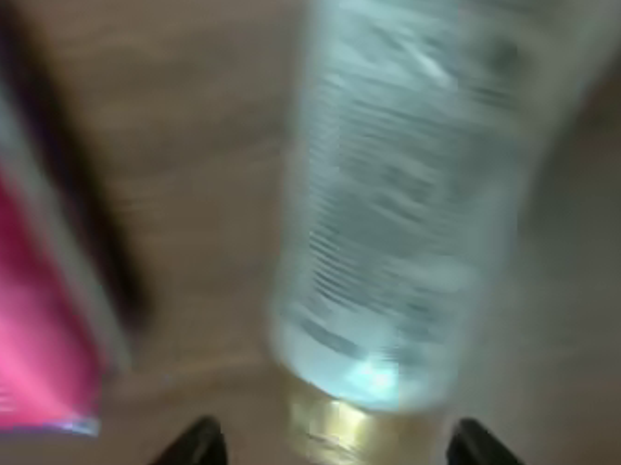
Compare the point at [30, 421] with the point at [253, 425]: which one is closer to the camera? point at [30, 421]
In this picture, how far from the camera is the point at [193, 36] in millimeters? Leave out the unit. 159
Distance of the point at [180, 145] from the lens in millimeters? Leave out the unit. 178
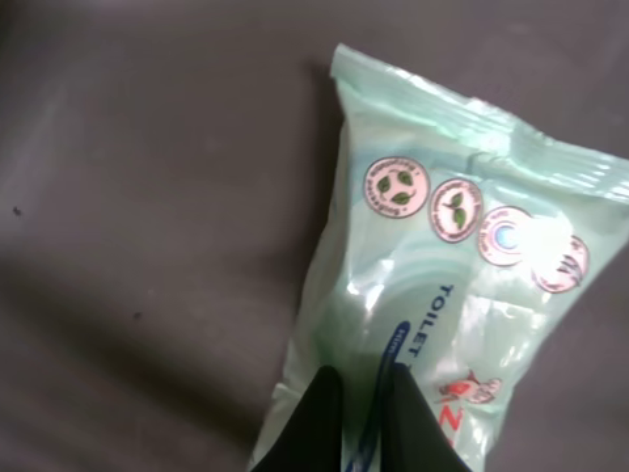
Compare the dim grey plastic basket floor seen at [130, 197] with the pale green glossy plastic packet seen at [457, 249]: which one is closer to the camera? pale green glossy plastic packet
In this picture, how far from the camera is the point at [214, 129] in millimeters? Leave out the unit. 127
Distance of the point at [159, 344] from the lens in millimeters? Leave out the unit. 136
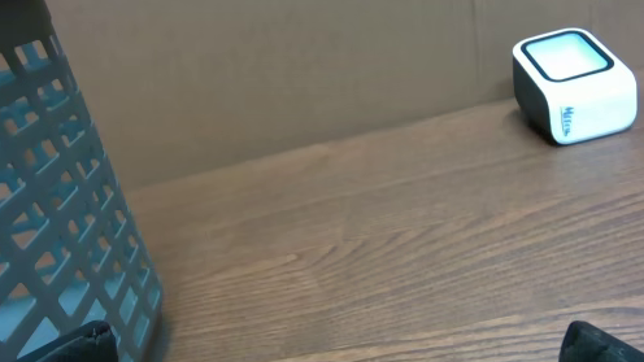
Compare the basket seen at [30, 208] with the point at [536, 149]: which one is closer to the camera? basket seen at [30, 208]
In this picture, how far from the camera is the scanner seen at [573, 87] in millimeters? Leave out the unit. 430
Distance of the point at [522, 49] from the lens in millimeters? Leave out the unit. 489
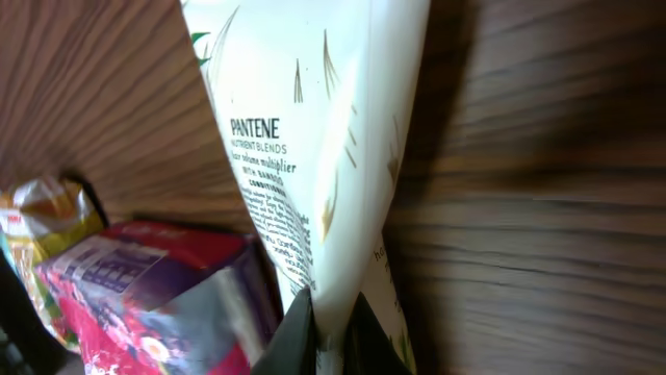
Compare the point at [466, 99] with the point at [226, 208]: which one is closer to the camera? point at [466, 99]
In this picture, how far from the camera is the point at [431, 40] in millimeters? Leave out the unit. 90
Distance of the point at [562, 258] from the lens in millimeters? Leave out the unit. 96
